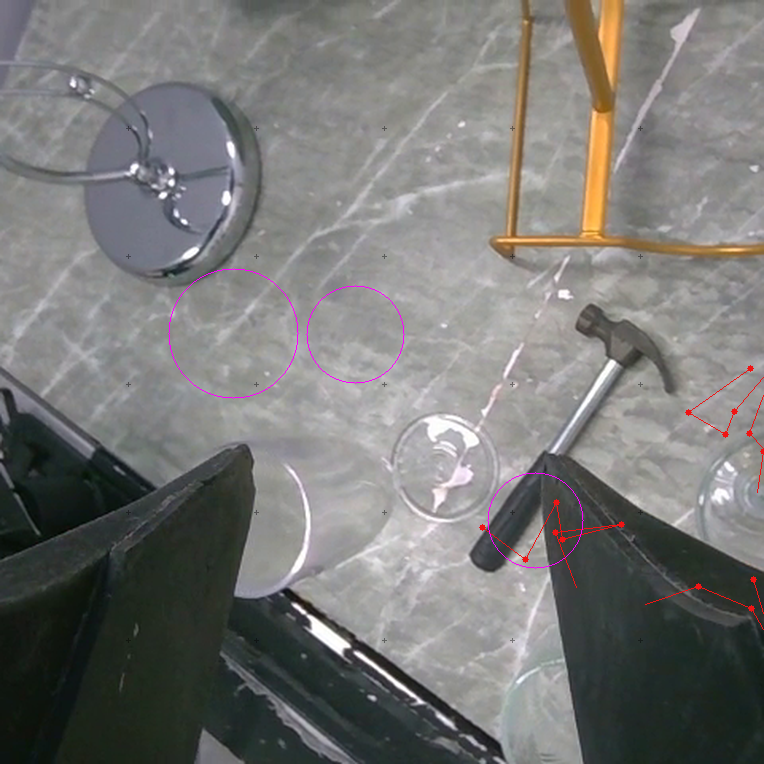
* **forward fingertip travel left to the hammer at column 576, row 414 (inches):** 6.2
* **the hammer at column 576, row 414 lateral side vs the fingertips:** right
